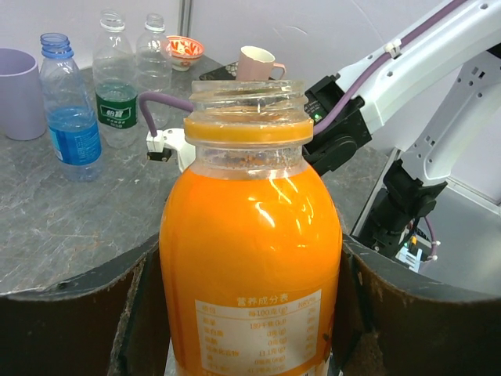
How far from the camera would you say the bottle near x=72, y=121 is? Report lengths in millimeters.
About 405 mm.
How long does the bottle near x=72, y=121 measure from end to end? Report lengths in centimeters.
About 21.7 cm.
